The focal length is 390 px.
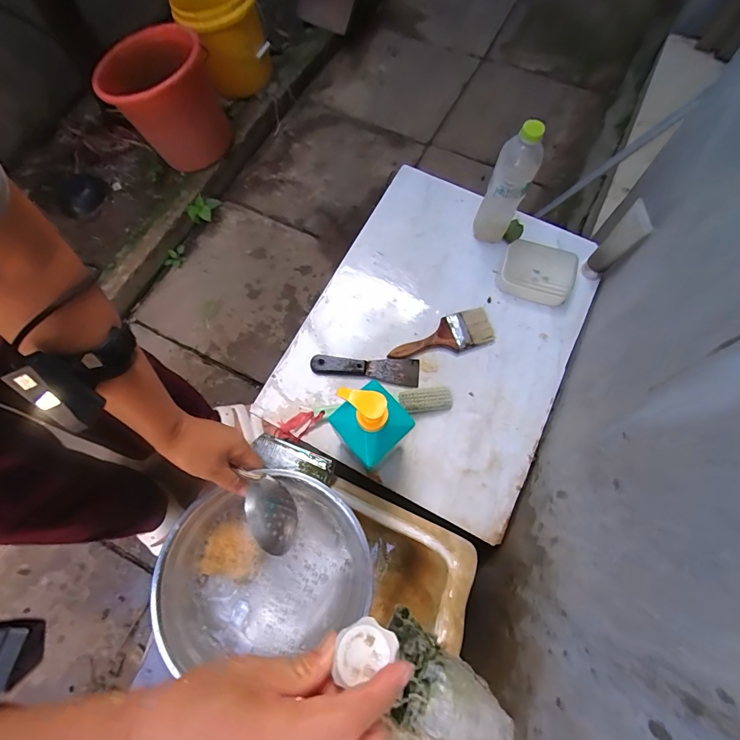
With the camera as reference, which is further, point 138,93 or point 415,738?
point 138,93

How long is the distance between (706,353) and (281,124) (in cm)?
145.8

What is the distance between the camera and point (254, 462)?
19.39 inches

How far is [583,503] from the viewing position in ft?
1.372

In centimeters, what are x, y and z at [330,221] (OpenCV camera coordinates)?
(-12.5, -46.5, 124.0)

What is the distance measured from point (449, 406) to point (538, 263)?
12.83 inches

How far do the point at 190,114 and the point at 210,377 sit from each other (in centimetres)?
78.2

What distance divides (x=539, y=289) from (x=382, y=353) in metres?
0.311

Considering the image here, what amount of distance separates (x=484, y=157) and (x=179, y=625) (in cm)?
146.4

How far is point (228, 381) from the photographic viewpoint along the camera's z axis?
1081 millimetres

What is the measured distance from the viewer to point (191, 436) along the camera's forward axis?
445 mm

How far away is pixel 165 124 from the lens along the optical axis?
3.803ft

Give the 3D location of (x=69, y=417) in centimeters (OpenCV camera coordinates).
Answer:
(-25.0, 4.0, 32.9)

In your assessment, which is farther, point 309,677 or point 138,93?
point 138,93

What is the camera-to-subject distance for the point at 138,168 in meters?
1.305

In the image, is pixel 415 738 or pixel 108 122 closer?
pixel 415 738

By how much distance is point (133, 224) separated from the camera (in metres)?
1.221

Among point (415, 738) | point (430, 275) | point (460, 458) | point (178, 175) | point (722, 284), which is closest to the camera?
point (415, 738)

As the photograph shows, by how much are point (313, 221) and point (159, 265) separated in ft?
1.625

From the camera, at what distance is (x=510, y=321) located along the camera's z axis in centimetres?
72.5

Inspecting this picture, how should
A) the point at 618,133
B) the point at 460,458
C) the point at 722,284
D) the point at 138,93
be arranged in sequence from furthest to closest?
the point at 618,133
the point at 138,93
the point at 460,458
the point at 722,284

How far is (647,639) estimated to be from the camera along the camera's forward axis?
245 mm

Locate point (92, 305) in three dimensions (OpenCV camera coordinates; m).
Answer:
(-0.242, -0.056, 0.343)
